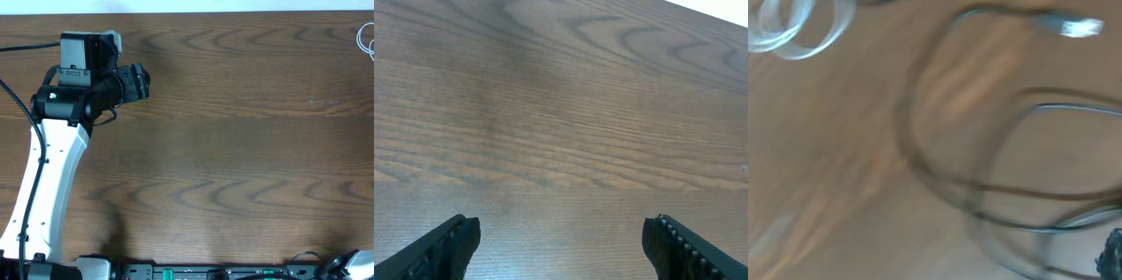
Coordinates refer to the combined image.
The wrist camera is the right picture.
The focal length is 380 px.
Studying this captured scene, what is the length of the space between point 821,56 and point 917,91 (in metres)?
0.12

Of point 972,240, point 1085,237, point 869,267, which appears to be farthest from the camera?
point 869,267

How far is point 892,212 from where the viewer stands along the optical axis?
0.38 metres

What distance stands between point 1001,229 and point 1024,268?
39 millimetres

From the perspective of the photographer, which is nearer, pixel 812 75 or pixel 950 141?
pixel 950 141

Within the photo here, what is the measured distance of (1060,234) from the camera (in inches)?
13.21

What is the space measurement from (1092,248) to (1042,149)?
0.09 metres

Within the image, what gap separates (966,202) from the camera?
14.06 inches

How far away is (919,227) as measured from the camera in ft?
1.21

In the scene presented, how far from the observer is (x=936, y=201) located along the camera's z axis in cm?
36.4

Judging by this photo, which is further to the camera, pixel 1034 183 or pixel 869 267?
pixel 869 267

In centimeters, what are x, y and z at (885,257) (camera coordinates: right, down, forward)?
(-5.1, 11.8, 37.6)

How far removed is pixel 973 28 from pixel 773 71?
23.2 centimetres

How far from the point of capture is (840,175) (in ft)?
1.28

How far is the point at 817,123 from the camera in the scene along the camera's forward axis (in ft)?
1.32

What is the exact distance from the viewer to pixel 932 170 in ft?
1.20

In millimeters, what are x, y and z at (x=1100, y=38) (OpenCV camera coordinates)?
(141, -87, 332)
